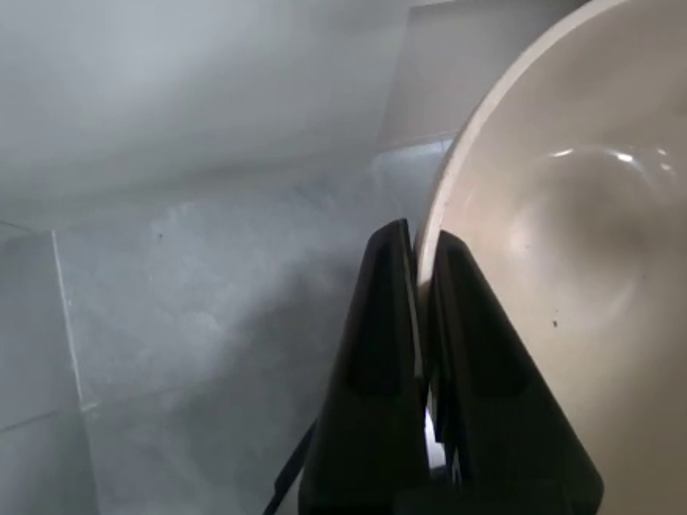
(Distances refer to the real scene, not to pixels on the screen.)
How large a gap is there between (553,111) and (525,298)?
0.058 meters

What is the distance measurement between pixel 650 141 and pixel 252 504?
0.668 metres

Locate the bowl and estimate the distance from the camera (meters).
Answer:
(664, 293), 0.161 meters

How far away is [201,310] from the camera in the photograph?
69.3 centimetres

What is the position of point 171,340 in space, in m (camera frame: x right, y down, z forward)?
(-0.225, 0.109, 0.686)

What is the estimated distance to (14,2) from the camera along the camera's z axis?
23.3 cm

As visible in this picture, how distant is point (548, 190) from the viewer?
157mm

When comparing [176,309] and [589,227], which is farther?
[176,309]

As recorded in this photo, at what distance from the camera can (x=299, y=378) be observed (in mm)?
692

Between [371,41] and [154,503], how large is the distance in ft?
2.048

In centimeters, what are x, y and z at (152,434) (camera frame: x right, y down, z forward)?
(-24.7, 23.0, 67.4)

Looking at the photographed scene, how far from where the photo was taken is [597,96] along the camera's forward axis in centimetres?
13.9

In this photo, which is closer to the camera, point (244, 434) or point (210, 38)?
point (210, 38)

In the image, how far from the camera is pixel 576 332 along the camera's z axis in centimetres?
16.3

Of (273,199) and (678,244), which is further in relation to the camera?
(273,199)

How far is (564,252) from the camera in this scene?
0.162 meters

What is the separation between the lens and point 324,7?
11.08 inches

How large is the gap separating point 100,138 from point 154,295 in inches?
13.30
